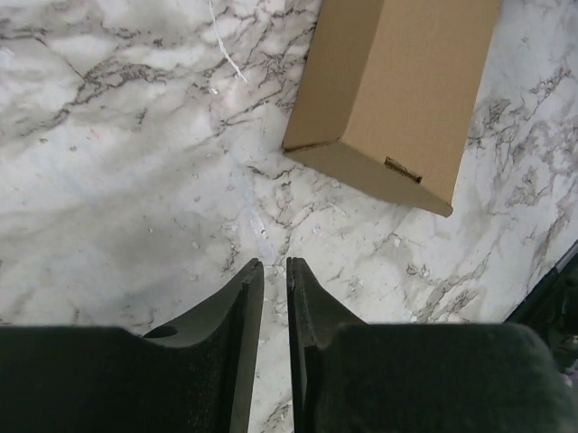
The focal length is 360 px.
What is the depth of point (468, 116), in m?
0.212
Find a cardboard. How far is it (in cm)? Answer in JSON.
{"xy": [382, 113], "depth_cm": 17.4}
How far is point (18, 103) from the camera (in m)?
0.140
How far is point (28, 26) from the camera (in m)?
0.140
